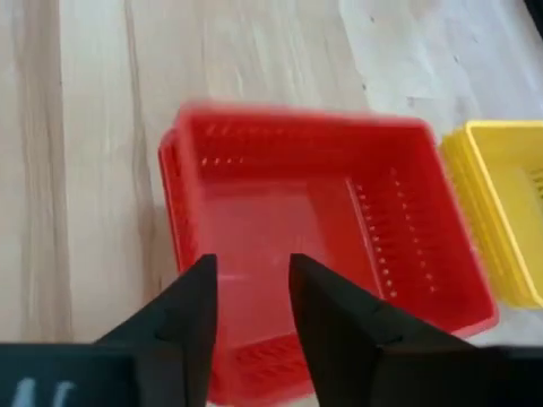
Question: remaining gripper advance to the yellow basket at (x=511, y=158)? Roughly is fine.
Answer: 18 cm

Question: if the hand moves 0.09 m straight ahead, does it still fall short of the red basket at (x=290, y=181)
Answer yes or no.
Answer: yes

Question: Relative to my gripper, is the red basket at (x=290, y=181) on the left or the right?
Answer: right

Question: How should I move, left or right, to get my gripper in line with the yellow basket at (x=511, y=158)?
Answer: right

